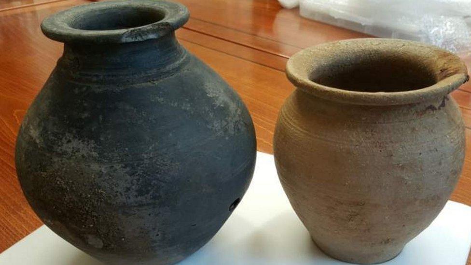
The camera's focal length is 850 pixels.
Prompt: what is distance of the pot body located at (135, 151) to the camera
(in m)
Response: Roughly 0.57 m from the viewpoint.

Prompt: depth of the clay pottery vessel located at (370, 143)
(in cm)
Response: Roughly 59 cm.

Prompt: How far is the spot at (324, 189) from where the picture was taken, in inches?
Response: Roughly 24 in from the viewpoint.

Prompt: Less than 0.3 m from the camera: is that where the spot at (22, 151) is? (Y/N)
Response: N

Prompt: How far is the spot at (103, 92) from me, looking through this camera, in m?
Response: It's roughly 0.58 m from the lens.

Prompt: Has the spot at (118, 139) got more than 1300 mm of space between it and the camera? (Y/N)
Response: N

